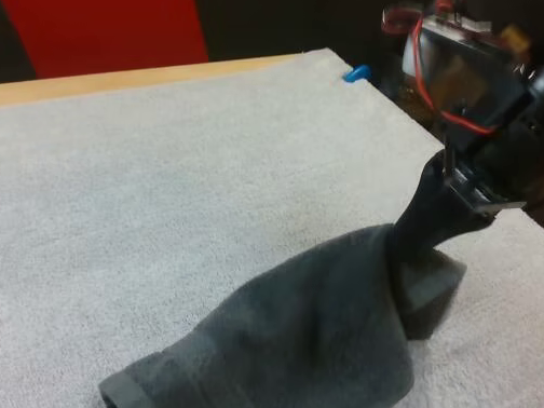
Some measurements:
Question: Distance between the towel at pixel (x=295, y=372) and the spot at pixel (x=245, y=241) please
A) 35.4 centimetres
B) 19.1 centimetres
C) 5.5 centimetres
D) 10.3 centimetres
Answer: D

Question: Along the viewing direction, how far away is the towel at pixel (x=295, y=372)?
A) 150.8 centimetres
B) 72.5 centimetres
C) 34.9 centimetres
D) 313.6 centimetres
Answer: C

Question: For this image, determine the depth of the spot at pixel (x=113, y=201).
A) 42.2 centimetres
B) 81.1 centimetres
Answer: A

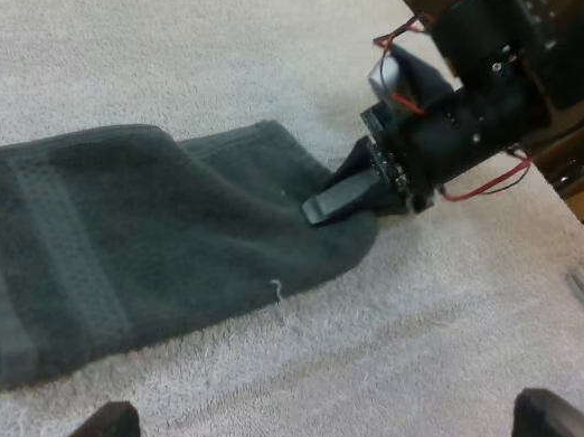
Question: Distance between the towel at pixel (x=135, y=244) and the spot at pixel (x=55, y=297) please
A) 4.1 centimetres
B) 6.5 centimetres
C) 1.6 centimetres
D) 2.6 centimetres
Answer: B

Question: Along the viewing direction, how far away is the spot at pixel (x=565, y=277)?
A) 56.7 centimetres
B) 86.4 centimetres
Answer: A

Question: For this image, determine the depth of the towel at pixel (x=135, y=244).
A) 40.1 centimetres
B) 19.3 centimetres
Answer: A

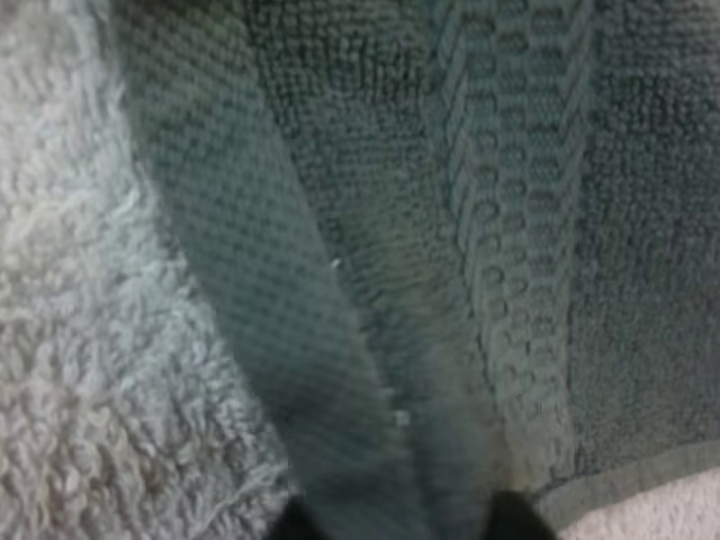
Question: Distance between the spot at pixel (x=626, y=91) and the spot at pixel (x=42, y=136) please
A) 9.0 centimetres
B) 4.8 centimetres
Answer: A

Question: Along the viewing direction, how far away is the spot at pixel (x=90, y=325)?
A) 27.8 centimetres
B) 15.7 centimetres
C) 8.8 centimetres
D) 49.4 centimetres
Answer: C

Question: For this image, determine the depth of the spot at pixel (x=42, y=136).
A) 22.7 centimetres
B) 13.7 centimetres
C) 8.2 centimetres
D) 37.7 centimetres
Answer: C

